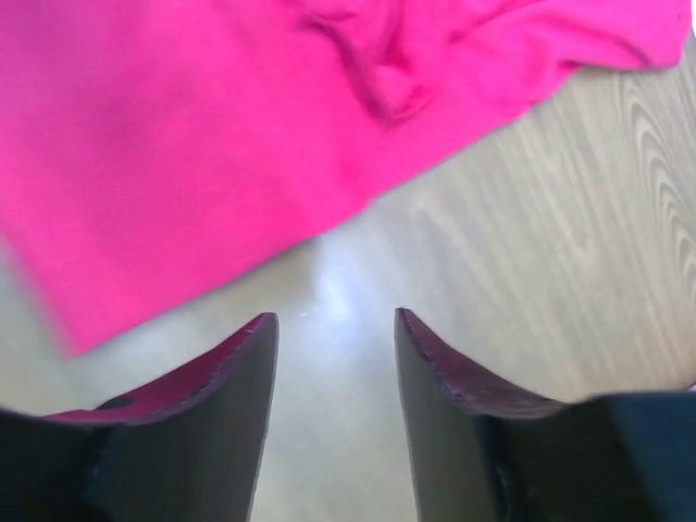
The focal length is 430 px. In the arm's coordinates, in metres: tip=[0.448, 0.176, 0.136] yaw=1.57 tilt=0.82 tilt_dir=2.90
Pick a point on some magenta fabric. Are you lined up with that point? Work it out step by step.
Magenta fabric: pixel (185, 138)
Spot straight below the gripper: (298, 282)
Error right in the picture ≈ -0.058 m
Error up in the picture ≈ 0.079 m
Picture right, in the arm's axes = (cos(yaw), sin(yaw)) = (cos(1.57), sin(1.57)) = (0.001, 1.000)
Picture up, in the arm's axes = (-sin(yaw), cos(yaw)) = (-1.000, 0.001)
Move = error right × picture right + error up × picture up = -0.058 × (0.001, 1.000) + 0.079 × (-1.000, 0.001) = (-0.079, -0.058) m
New position = tip + move = (0.448, 0.176) + (-0.079, -0.058) = (0.369, 0.118) m
Distance to move = √((-0.079)² + (-0.058)²) = 0.098 m
Lined up (within 0.02 m)? 0.098 ≥ 0.02, so no
